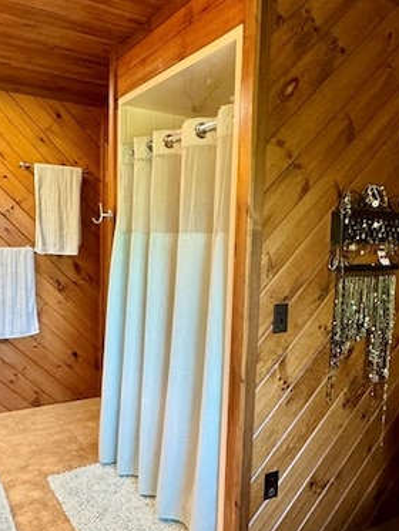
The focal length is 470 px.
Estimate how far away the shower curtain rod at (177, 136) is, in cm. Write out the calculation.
Edges: (146, 145), (217, 122)
Real size ≈ 33.4 cm
Size in pixels = sqrt((217 - 146)^2 + (145 - 122)^2) = 75 px
Depth = focal length * real size / size in pixels = 470 * 33.4 / 75 = 209.3 cm
